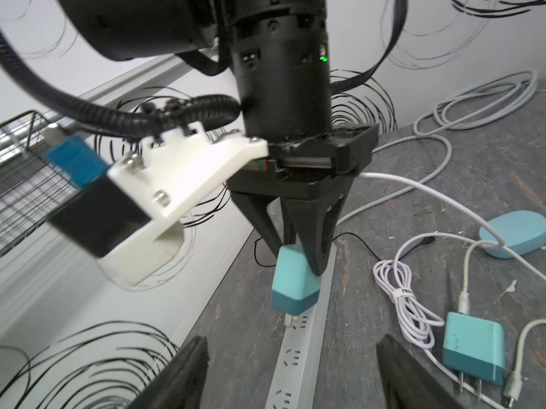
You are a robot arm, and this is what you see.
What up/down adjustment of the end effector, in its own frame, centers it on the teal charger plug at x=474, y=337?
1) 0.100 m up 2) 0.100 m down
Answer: 2
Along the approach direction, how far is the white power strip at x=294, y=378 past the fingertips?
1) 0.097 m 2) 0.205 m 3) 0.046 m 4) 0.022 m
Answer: 1
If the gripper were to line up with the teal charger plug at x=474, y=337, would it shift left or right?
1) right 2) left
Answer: 1
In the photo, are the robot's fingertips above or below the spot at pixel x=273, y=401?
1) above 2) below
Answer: 1
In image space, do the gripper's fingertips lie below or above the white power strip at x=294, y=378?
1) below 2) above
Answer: 2
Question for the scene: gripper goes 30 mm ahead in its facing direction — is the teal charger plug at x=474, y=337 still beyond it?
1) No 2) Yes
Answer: 2
